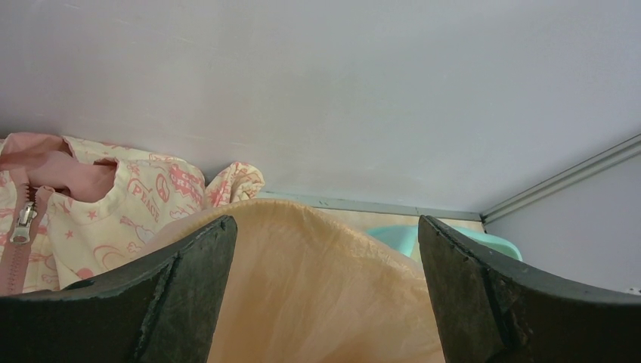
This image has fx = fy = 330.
Prompt: Between the peach bag at pixel column 317, row 295 and the point at column 18, row 85, which is further from where the shot was taken?
Response: the point at column 18, row 85

Prompt: I need to know: is the point at column 445, row 38 over 0.3m from the camera?
Response: yes

Prompt: Given the point at column 588, row 161 and the point at column 173, row 273, return the one closer to the camera.
Response: the point at column 173, row 273

Prompt: From the camera's point of view, which is nearer: the point at column 246, row 302 or the point at column 529, row 234?
Response: the point at column 246, row 302

Prompt: does the point at column 483, row 297 sit further than 0.04m away from the lens
Response: yes

Prompt: Please determine how far apart the point at column 246, row 302 and the peach bag at pixel column 317, row 295 are.
Response: about 0.050m

